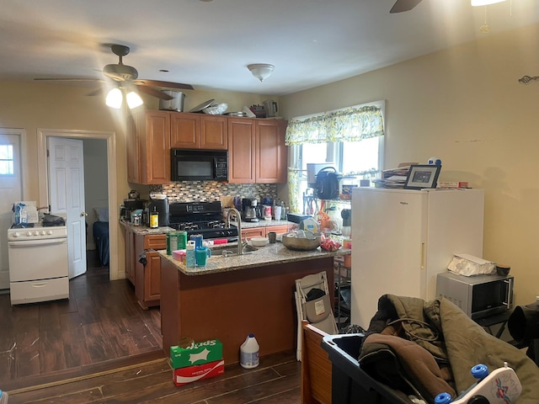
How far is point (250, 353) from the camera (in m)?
3.135
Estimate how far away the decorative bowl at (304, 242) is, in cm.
340.2
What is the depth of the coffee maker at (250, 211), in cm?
557.8
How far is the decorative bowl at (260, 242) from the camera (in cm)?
361.3
